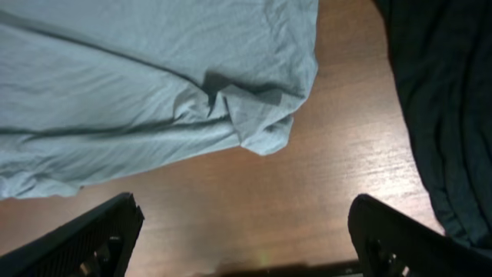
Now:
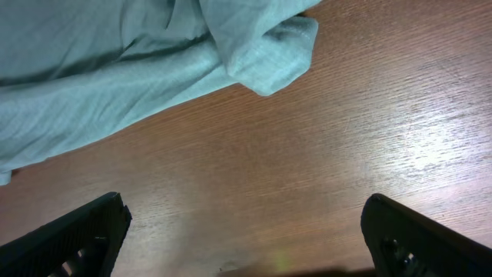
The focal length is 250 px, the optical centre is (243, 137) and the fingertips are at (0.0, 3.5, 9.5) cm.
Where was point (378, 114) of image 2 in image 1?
[328, 168]
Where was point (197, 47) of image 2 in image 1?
[221, 123]
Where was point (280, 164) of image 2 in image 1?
[267, 194]
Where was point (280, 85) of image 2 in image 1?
[270, 151]
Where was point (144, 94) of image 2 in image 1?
[183, 145]
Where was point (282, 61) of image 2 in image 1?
[272, 141]
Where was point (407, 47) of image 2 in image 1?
[344, 133]
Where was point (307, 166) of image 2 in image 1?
[285, 196]
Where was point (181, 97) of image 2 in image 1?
[208, 149]
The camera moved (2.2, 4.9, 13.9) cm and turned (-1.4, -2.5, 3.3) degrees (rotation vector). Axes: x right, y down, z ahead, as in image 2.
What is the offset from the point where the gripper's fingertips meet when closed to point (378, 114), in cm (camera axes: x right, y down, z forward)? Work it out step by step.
In image 1: (328, 168)
Lens distortion: small
Without the rotation = (328, 168) rotated by (1.4, 2.5, -3.3) degrees = (342, 157)
Shift in y = 157 - 114 = 43 px
Pixels from centre = 157 - 137 = 20 px
Depth = (focal length · move down - pixels from centre · move ahead) / shift = (250 · 4.9 - 20 · 13.9) / 43 = (1225 - 278) / 43 = 947 / 43 = 22.0 cm
Right of the camera = (x - centre x) · depth / focal length = (378 - 243) · 22.0 / 250 = 11.9 cm
Down from the camera = (y - centre y) · depth / focal length = (114 - 137) · 22.0 / 250 = -2.0 cm
Offset = (right, down, depth) - fingertips = (11.9, -2.0, 22.0) - (0.0, 3.5, 9.5) = (11.9, -5.5, 12.5) cm
Would closing now pinch that exact spot? no
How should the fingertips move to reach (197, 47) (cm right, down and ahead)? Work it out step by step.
In image 1: (221, 123)
Lens distortion: small
Without the rotation = (221, 123) rotated by (1.4, 2.5, -3.3) degrees = (231, 118)
Shift in y = 118 - 47 = 71 px
Pixels from centre = 118 - 137 = -19 px
Depth = (focal length · move down - pixels from centre · move ahead) / shift = (250 · 4.9 - (-19) · 13.9) / 71 = (1225 - (-264.1)) / 71 = 1489.1 / 71 = 21.0 cm
Right of the camera = (x - centre x) · depth / focal length = (197 - 243) · 21.0 / 250 = -3.9 cm
Down from the camera = (y - centre y) · depth / focal length = (47 - 137) · 21.0 / 250 = -7.6 cm
Offset = (right, down, depth) - fingertips = (-3.9, -7.6, 21.0) - (0.0, 3.5, 9.5) = (-3.9, -11.1, 11.5) cm
Would closing now pinch that exact spot? no
